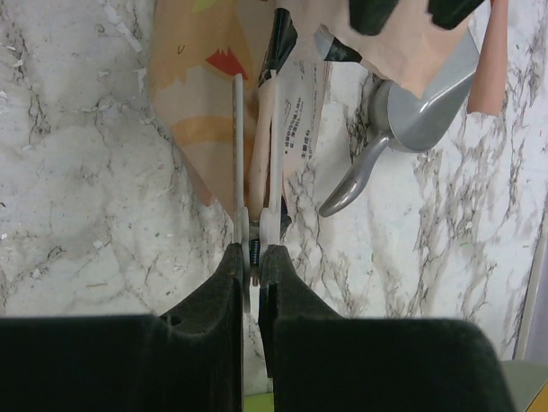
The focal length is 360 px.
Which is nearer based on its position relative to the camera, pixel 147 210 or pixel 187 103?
pixel 187 103

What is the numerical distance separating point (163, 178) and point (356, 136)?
184mm

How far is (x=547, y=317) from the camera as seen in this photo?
51.1cm

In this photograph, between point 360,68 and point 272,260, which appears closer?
point 272,260

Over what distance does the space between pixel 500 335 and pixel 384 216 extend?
0.955 ft

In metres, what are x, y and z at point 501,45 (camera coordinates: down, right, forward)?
(-0.076, 0.108, 0.166)

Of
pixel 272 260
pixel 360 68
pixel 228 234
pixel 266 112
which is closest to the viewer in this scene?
pixel 272 260

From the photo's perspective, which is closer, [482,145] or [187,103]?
[187,103]

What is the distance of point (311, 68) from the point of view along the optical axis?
0.582 feet

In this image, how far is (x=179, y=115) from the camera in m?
0.18

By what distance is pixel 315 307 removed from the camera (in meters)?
0.08

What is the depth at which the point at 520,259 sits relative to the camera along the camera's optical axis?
481 millimetres

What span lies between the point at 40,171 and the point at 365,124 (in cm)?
27.7

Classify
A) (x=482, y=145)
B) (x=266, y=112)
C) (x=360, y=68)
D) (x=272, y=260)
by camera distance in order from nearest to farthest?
(x=272, y=260)
(x=266, y=112)
(x=360, y=68)
(x=482, y=145)

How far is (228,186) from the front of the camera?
17.7 centimetres

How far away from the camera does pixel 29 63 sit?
234 mm

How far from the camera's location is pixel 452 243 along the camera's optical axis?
0.42m

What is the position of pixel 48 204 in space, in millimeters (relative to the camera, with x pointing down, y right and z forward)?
(-1, -161, 252)

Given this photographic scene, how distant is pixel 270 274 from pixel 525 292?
545 mm

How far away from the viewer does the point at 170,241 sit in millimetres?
290

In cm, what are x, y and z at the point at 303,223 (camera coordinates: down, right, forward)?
(1.7, 2.8, 33.6)

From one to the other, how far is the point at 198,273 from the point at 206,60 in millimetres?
184

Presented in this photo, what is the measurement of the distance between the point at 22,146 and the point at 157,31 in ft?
0.43
